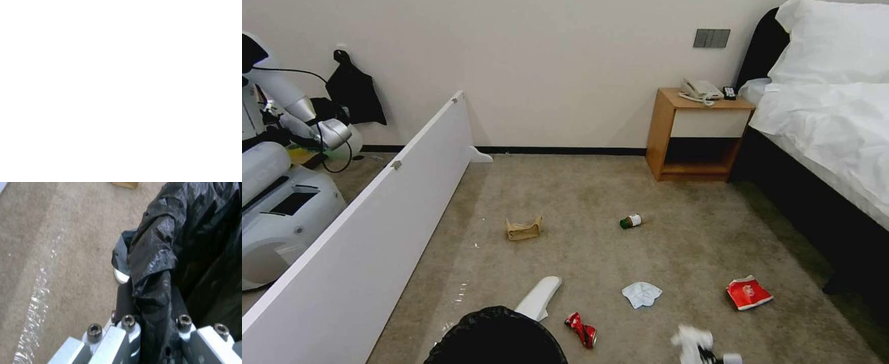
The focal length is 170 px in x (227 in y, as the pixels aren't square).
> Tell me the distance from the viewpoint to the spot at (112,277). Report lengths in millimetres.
579
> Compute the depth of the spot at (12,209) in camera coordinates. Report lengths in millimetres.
584
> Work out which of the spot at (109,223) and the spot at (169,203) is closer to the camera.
spot at (169,203)
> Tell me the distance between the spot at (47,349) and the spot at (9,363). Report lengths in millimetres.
78
